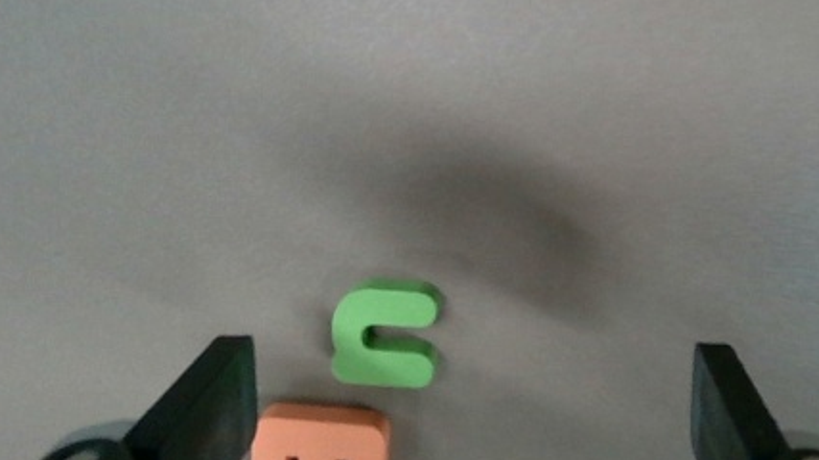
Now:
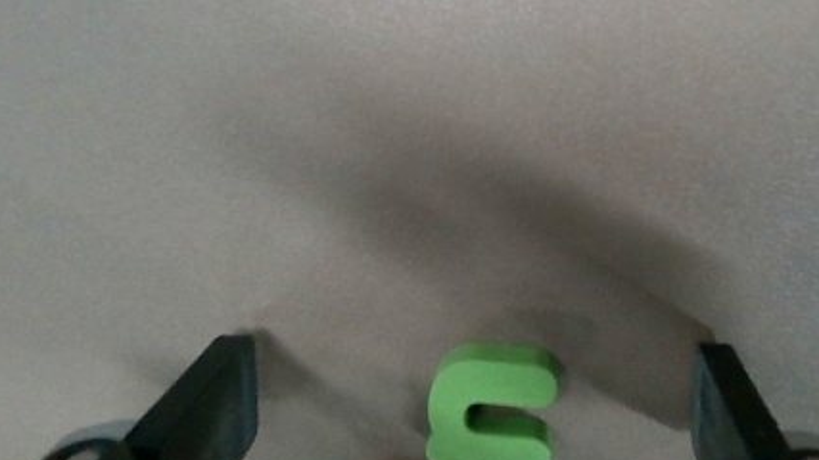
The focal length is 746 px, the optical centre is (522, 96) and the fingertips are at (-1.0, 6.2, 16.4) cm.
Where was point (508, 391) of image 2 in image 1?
[396, 314]
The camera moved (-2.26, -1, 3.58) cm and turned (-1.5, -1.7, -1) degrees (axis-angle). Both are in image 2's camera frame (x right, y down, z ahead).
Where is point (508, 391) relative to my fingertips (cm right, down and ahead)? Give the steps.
Same point in image 1: (396, 314)
Lens distortion: small
Corrected for the turn = (396, 314) rotated by (1.5, 1.7, 1) degrees = (416, 290)
Disparity in y = 290 - 391 = -101 px
Pixels from centre = 290 - 96 = 194 px
Depth = (focal length * move down - pixels from centre * move ahead) / disparity = (746 * (-1) - 194 * 3.58) / (-101) = (-746 - 694.52) / (-101) = -1440.52 / (-101) = 14.3 cm
Right of the camera = (x - centre x) * depth / focal length = (508 - 522) * 14.3 / 746 = -0.3 cm
Down from the camera = (y - centre y) * depth / focal length = (391 - 96) * 14.3 / 746 = 5.7 cm
Offset = (right, down, depth) - fingertips = (-0.3, 5.7, 14.3) - (-1.0, 6.2, 16.4) = (0.7, -0.5, -2.1) cm
Would closing now pinch that exact spot? yes
